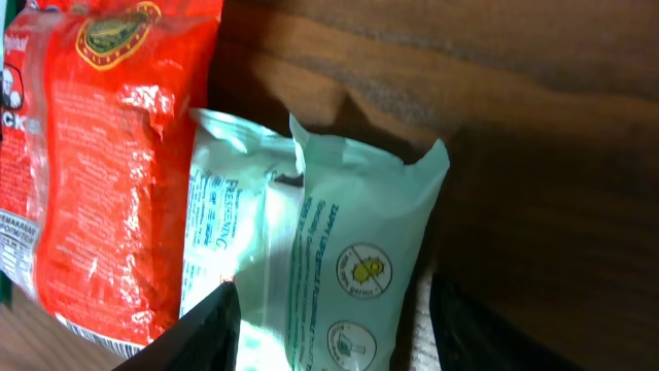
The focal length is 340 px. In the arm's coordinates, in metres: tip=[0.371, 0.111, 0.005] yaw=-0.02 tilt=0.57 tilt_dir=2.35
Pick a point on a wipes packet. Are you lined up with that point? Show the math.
Wipes packet: at (360, 248)
Where the gripper would land: (325, 306)
Error right in the image ≈ 0.015 m
Error up in the image ≈ 0.020 m
Image right, in the arm's axes = (cos(yaw), sin(yaw)) = (cos(-0.02), sin(-0.02)) = (1.000, -0.020)
Image up, in the arm's axes = (-sin(yaw), cos(yaw)) = (0.020, 1.000)
Move = error right * image right + error up * image up = 0.015 * (1.000, -0.020) + 0.020 * (0.020, 1.000) = (0.015, 0.020) m
Goal = tip + move = (0.371, 0.111) + (0.015, 0.020) = (0.386, 0.131) m
Distance to move = sqrt(0.015^2 + 0.020^2) = 0.025 m
Lined up (within 0.02 m)? 0.025 >= 0.02, so no
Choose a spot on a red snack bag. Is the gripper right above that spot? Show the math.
Red snack bag: at (112, 154)
Where the gripper would land: (325, 306)
Error right in the image ≈ -0.064 m
Error up in the image ≈ 0.044 m
Image right, in the arm's axes = (cos(yaw), sin(yaw)) = (cos(-0.02), sin(-0.02)) = (1.000, -0.020)
Image up, in the arm's axes = (-sin(yaw), cos(yaw)) = (0.020, 1.000)
Move = error right * image right + error up * image up = -0.064 * (1.000, -0.020) + 0.044 * (0.020, 1.000) = (-0.063, 0.045) m
Goal = tip + move = (0.371, 0.111) + (-0.063, 0.045) = (0.308, 0.156) m
Distance to move = sqrt((-0.063)^2 + 0.045^2) = 0.077 m
Lined up (within 0.02 m)? 0.077 >= 0.02, so no
